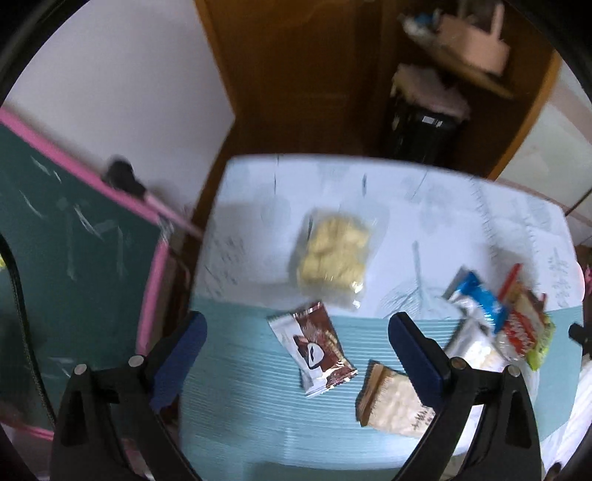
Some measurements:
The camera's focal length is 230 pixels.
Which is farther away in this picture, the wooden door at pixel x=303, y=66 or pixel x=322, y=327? The wooden door at pixel x=303, y=66
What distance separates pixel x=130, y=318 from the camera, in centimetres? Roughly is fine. 34cm
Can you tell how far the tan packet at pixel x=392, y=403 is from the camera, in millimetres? 160mm
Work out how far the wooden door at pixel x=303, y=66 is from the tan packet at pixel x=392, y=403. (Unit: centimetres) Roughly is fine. 133cm
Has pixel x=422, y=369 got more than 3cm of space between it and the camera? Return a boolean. True
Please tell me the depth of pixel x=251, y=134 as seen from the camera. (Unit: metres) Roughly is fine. 1.25m
